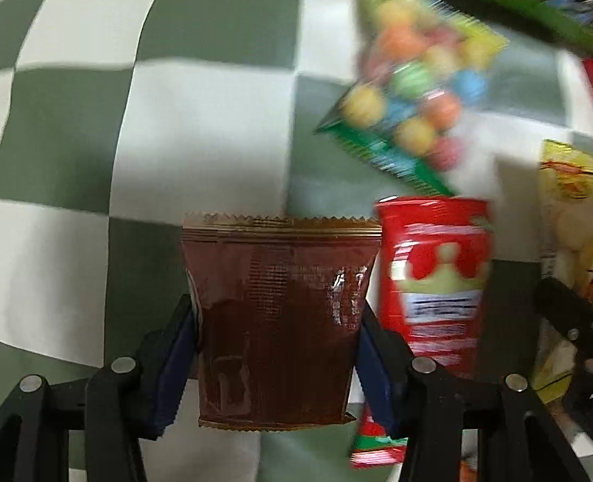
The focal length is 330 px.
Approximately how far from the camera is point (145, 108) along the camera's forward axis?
0.153m

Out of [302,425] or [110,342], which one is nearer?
[302,425]

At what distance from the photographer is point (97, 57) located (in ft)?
0.466

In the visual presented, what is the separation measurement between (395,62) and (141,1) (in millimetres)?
150

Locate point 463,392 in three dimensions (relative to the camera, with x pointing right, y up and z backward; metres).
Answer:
(0.043, -0.039, -0.070)

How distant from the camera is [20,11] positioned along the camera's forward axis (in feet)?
0.391

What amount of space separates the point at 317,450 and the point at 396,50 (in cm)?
23.3

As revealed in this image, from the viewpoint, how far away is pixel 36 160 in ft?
0.474

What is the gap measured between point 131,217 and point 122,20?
0.119 metres

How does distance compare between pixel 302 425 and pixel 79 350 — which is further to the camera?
pixel 79 350

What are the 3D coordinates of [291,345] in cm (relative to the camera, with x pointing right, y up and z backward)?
(-0.1, -3.2, -9.8)

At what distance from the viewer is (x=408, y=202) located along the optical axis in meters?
0.169

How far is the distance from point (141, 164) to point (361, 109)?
118 millimetres

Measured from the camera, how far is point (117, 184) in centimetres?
15.6

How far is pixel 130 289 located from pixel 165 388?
111 mm

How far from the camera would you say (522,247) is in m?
0.178

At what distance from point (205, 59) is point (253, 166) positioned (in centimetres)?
6.6

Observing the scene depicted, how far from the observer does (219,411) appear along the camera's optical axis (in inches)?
3.98

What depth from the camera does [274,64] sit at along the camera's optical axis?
0.157 m

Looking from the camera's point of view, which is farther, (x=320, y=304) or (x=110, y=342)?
(x=110, y=342)

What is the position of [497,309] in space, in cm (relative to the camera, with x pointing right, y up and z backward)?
(12.9, -4.6, -17.9)
